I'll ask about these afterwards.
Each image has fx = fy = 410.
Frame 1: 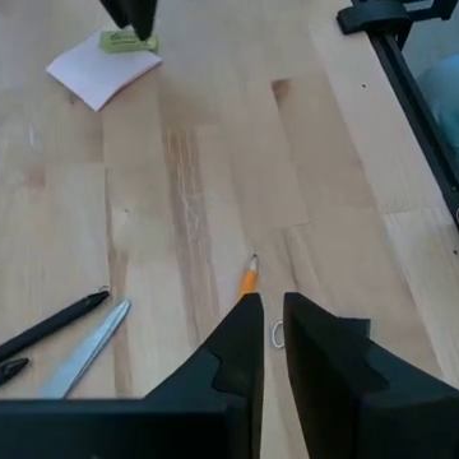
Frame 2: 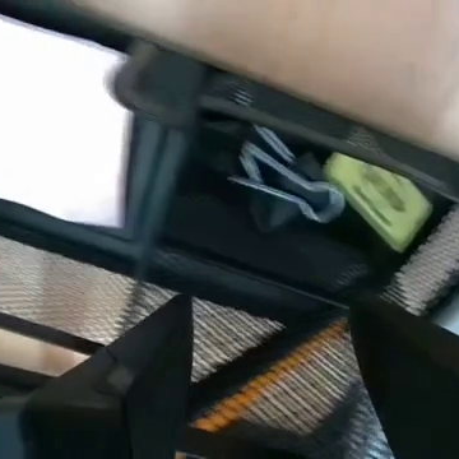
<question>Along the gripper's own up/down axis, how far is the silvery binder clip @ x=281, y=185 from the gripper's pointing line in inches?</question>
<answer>up: 0.9</answer>
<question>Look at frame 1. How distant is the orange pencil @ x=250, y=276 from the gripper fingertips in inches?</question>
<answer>6.0</answer>
